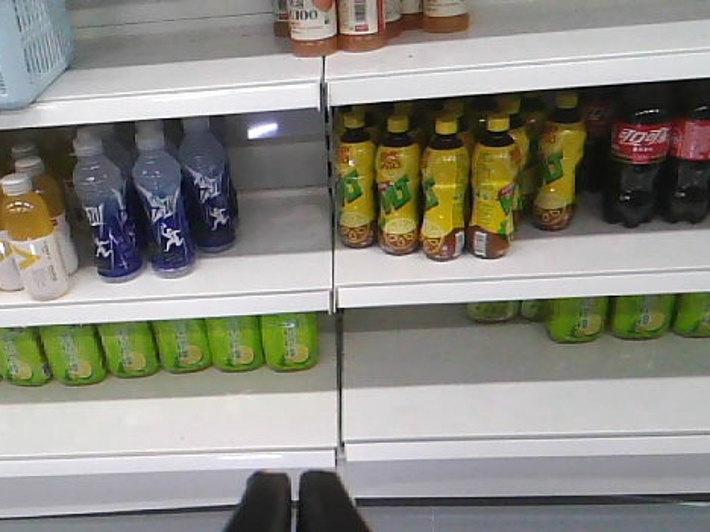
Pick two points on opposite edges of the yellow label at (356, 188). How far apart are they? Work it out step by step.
Physical size ~ 16.4 cm
Edges: (356, 143), (356, 246)
Size in the image = 246 - 143 = 103 px
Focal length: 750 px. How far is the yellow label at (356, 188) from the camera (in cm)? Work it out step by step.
Distance from the camera = focal length * physical size / size in the image = 750 * 16.4 / 103 = 119.4 cm
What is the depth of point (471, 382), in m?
1.290
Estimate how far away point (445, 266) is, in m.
1.112
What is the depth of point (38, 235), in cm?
107.9
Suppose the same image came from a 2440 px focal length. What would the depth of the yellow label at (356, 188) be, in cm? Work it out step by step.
Distance from the camera = focal length * physical size / size in the image = 2440 * 16.4 / 103 = 388.5 cm
